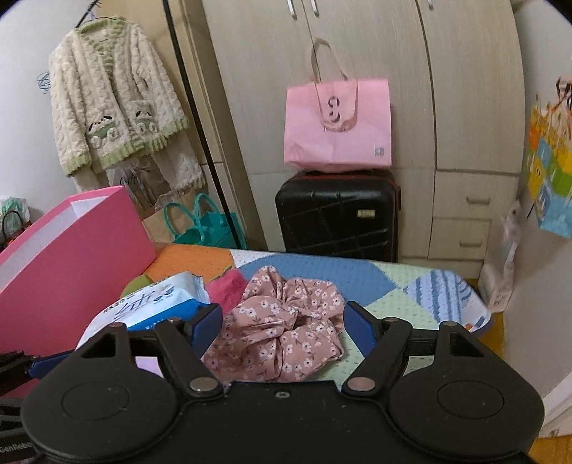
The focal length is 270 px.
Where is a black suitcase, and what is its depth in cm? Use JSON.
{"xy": [328, 215], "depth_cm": 74.3}
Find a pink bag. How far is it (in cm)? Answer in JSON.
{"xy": [338, 124], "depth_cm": 68.3}
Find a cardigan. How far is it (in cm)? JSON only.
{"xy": [116, 105], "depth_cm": 76.2}
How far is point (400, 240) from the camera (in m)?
0.969
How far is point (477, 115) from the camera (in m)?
0.594
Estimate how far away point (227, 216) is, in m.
0.928
